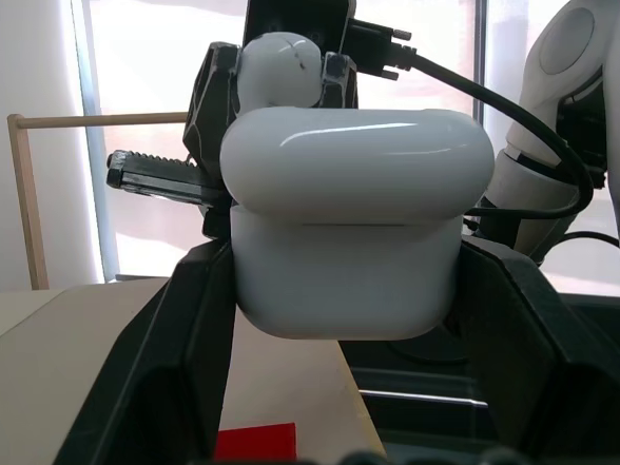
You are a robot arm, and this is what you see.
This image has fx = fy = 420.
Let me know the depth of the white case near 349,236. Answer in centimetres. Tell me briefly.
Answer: The white case near 349,236 lies at roughly 8.3 cm from the camera.
